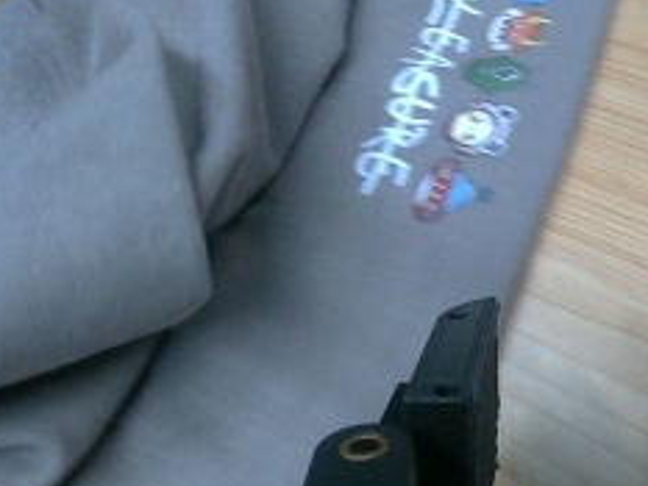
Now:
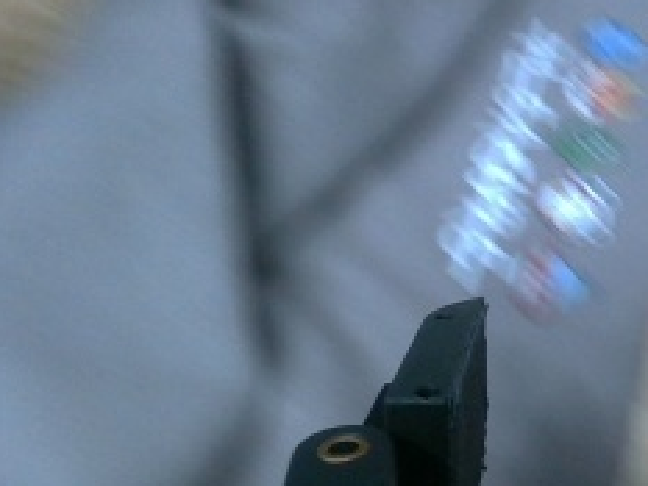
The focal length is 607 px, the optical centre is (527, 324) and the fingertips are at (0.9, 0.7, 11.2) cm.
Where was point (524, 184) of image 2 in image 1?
[436, 107]
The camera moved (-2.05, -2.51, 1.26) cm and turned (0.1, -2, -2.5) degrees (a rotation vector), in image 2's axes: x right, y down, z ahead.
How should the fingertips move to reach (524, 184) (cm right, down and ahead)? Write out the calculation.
In image 1: (436, 107)
Lens distortion: small
Corrected for the turn = (436, 107) rotated by (-0.1, 2, 2.5) degrees = (467, 106)
Disparity in y = 106 - 184 = -78 px
Pixels from centre = 106 - 324 = -218 px
Depth = (focal length · move down - pixels from centre · move ahead) / disparity = (607 · (-2.51) - (-218) · 1.26) / (-78) = (-1523.57 - (-274.68)) / (-78) = -1248.89 / (-78) = 16.0 cm
Right of the camera = (x - centre x) · depth / focal length = (524 - 527) · 16.0 / 607 = -0.1 cm
Down from the camera = (y - centre y) · depth / focal length = (184 - 324) · 16.0 / 607 = -3.7 cm
From the fingertips = (right, down, depth) - fingertips = (-0.1, -3.7, 16.0) - (0.9, 0.7, 11.2) = (-1.0, -4.4, 4.8) cm
Between the fingers? no
